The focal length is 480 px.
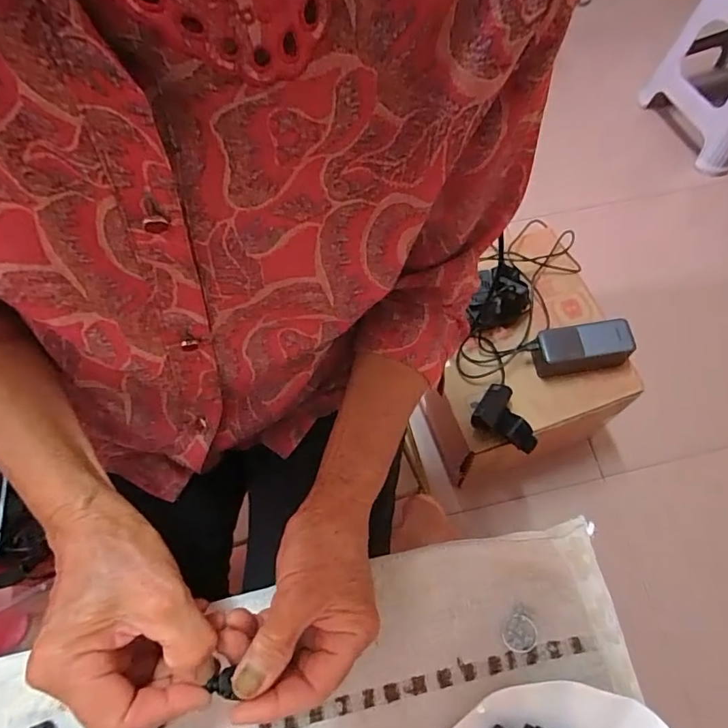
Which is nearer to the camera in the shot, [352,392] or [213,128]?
[213,128]

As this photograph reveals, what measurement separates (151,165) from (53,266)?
0.083 metres

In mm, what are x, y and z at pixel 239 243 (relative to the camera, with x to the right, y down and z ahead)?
(-64, -62, 274)

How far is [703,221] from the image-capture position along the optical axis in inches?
51.22

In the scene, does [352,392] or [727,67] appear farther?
[727,67]

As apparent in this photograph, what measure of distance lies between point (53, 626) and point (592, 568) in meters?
0.326

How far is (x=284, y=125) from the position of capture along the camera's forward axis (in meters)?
0.229

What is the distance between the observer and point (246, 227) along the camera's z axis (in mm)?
268

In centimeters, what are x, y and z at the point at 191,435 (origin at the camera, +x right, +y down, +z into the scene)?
(-12.9, 5.7, 38.1)

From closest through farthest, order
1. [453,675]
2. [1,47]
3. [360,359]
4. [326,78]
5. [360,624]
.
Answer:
[1,47] → [326,78] → [360,624] → [453,675] → [360,359]

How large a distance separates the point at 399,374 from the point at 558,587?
192 millimetres

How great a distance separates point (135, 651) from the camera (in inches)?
10.85

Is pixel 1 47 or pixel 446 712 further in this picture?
pixel 446 712

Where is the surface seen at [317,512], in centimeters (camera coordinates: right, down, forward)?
(-2.7, 9.3, 29.4)

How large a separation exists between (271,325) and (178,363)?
2.49 inches

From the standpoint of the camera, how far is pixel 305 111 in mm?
226

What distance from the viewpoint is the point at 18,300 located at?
0.279 meters

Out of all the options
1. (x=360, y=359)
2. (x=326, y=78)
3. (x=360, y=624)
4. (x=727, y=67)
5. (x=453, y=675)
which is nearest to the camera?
(x=326, y=78)

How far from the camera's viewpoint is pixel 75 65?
0.626 ft

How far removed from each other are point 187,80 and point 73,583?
23.7cm

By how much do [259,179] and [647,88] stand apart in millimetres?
1346

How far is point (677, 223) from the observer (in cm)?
140.8

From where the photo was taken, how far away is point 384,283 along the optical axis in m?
0.301
